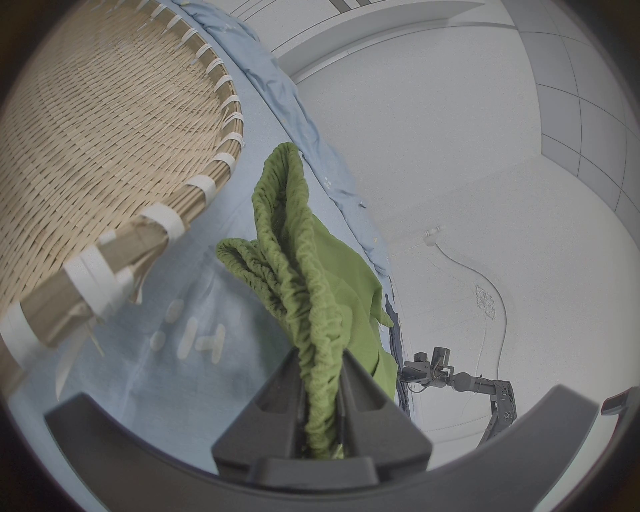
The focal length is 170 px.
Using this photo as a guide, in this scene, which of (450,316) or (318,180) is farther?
(450,316)

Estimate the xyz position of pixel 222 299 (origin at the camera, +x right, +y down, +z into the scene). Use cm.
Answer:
(-7.3, 3.2, 11.8)

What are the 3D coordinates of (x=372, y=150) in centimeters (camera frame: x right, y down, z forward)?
(45.6, -92.8, 133.0)

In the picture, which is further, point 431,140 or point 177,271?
point 431,140

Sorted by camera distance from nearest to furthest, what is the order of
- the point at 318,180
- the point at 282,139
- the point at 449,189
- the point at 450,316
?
the point at 282,139
the point at 318,180
the point at 450,316
the point at 449,189

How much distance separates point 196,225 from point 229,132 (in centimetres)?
7.3

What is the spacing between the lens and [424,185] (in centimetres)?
150.3

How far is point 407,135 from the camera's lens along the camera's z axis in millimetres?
1201

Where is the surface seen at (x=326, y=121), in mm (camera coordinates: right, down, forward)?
(51, -1105, 1191)

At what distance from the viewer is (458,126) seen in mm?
1047

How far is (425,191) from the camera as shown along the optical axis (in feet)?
5.069

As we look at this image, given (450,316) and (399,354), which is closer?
(399,354)

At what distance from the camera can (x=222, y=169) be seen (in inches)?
2.66

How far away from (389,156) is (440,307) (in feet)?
4.251

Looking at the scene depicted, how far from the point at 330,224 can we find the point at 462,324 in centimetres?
96.0

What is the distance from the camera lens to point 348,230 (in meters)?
0.607

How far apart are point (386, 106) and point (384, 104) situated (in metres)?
0.019

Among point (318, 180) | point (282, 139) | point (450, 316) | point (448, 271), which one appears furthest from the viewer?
point (448, 271)

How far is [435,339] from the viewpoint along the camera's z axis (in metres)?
0.809

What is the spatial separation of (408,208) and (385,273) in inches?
46.61

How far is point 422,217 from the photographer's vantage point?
4.781ft

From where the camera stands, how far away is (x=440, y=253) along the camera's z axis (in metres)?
1.115

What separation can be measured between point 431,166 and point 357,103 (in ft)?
2.929
